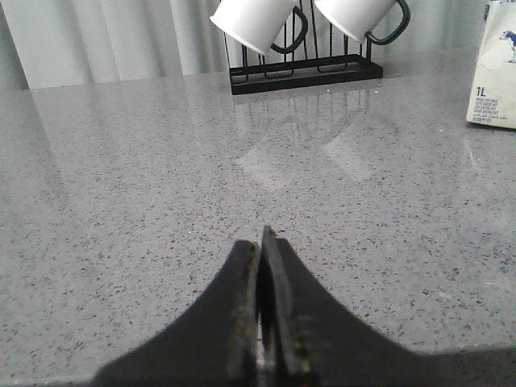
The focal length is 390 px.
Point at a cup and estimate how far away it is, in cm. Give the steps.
Pixel: (253, 22)
Edges: (218, 27), (307, 27)
Size in pixels = 307 − 218 = 89 px
True size ≈ 12.7 cm
Depth = focal length × true size ÷ size in pixels = 390 × 12.7 ÷ 89 = 55.7 cm
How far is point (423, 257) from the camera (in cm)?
22.4
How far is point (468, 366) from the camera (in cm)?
17.1
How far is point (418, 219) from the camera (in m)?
0.258
